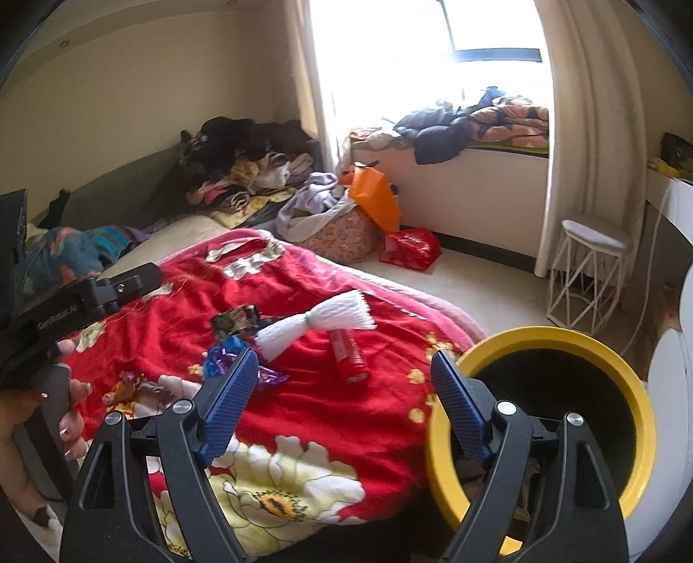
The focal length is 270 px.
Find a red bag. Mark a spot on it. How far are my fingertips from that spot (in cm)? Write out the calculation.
Where the fingertips would meet: at (347, 357), depth: about 12.9 cm
Red bag: at (409, 251), depth: about 147.3 cm
Forward = object depth - fingertip depth = 147.3 - 12.9 = 134.4 cm
Right of the fingertips: about 36.7 cm
Down from the fingertips: about -22.4 cm
Total distance = sqrt(forward^2 + right^2 + down^2) = sqrt(134.4^2 + 36.7^2 + (-22.4)^2) = 141.1 cm
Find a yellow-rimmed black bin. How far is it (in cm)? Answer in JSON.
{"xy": [558, 341], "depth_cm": 23.6}
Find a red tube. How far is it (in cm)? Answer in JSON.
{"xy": [348, 354], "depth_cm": 27.5}
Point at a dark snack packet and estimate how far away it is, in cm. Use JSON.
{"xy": [236, 320], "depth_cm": 33.2}
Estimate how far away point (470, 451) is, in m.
0.07
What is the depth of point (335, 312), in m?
0.28
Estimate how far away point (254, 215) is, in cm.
165.5
